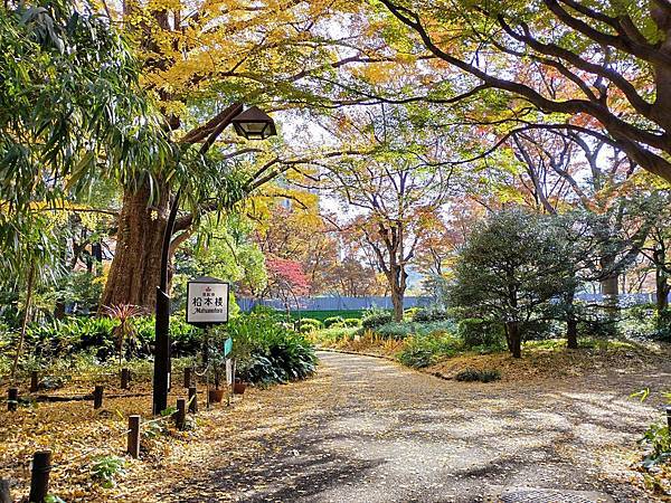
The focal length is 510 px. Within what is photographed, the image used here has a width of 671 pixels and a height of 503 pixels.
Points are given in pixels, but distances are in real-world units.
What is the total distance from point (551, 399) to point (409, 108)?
13.8 ft

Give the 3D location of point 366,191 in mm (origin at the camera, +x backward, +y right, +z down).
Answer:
(-12953, 776, -1510)

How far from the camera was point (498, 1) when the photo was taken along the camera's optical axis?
15.6 feet

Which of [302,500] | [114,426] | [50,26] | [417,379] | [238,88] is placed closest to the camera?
[50,26]

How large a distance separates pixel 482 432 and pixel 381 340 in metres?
11.1

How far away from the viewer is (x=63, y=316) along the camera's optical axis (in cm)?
1200

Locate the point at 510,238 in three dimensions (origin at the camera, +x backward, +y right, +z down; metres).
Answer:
(-9.04, 3.08, -0.23)

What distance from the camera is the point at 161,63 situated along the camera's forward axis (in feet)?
25.1

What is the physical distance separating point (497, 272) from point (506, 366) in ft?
5.39

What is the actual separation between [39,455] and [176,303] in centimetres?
1322

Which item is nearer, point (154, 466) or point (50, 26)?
point (50, 26)

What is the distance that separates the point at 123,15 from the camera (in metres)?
7.43

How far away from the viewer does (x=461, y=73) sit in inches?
302

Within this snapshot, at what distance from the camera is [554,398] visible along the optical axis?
635 cm

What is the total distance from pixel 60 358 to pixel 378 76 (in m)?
6.36

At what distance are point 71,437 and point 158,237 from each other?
5.57 m

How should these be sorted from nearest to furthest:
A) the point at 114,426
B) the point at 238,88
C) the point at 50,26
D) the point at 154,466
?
the point at 50,26, the point at 154,466, the point at 114,426, the point at 238,88

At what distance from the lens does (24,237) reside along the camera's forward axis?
428cm

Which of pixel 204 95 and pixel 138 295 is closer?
pixel 204 95

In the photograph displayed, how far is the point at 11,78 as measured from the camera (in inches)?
101

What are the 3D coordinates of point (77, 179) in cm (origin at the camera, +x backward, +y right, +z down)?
(-271, -136, -38)

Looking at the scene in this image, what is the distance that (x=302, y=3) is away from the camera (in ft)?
22.5

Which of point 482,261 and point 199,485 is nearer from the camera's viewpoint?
point 199,485
